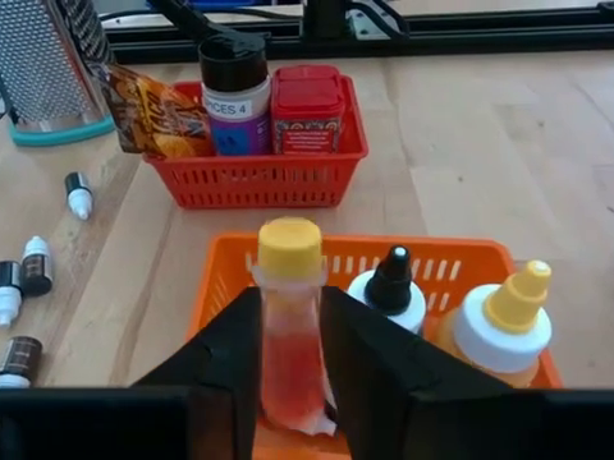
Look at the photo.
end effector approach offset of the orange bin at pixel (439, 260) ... 4.0 in
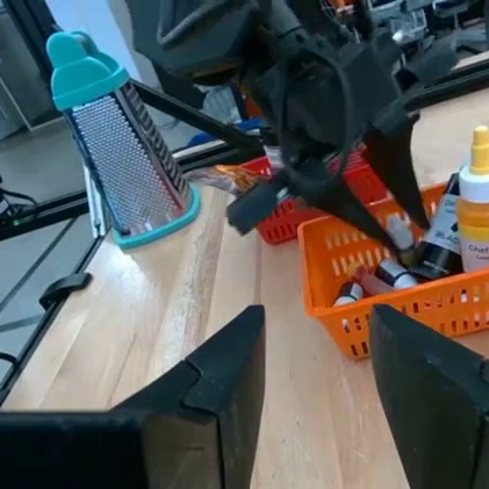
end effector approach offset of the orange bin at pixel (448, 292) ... 5.0 in
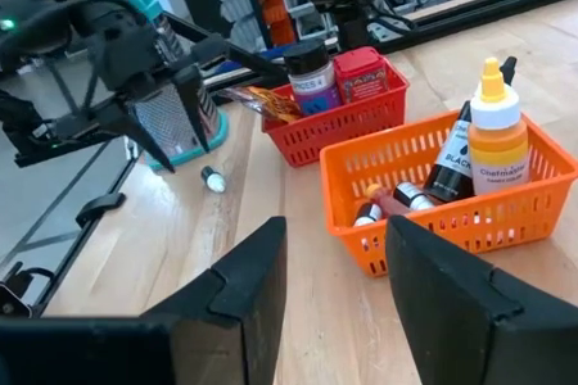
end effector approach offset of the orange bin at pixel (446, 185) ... 7.1 in
